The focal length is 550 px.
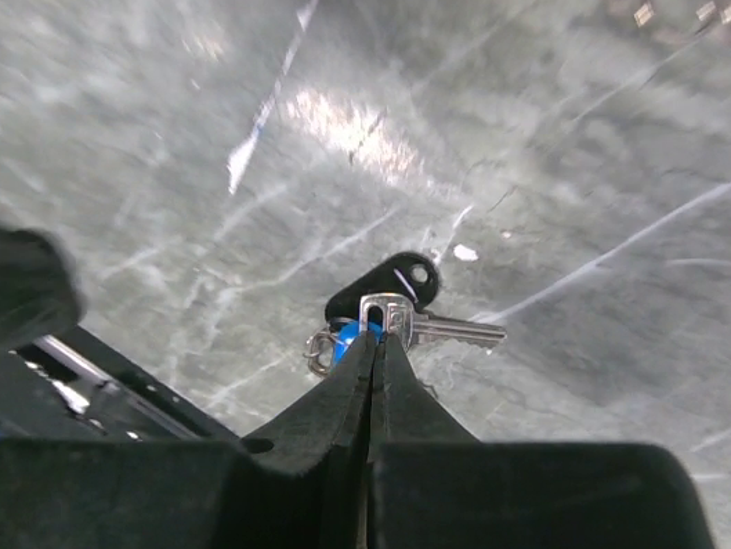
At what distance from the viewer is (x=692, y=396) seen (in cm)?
17.6

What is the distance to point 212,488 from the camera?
0.033m

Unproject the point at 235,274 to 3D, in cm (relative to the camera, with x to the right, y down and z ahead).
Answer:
(-5.1, 0.0, 21.9)

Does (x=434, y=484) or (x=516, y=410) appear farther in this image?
(x=516, y=410)

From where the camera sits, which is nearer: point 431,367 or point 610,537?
point 610,537

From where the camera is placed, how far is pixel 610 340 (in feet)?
0.587

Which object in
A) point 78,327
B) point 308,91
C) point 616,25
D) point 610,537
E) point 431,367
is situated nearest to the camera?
point 610,537

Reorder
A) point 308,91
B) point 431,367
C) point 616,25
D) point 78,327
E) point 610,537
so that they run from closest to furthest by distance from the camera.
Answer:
point 610,537
point 616,25
point 308,91
point 431,367
point 78,327

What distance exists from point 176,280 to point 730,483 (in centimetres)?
22.4

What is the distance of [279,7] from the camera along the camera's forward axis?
0.578 feet

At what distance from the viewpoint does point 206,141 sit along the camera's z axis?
0.663 ft

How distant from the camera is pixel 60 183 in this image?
0.231 metres

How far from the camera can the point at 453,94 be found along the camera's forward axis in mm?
168

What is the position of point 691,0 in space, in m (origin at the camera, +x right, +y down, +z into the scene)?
(0.087, -0.073, 0.140)

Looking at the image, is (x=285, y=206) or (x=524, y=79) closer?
(x=524, y=79)

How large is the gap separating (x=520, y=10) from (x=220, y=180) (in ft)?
0.390

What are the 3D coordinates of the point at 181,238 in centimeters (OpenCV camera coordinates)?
(-7.3, -1.4, 22.1)

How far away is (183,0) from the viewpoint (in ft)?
0.610

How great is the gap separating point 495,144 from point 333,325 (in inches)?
3.56

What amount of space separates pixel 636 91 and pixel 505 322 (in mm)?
84

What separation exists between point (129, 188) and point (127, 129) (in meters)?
0.024

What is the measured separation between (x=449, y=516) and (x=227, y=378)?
0.221 meters

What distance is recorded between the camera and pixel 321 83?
0.593 ft
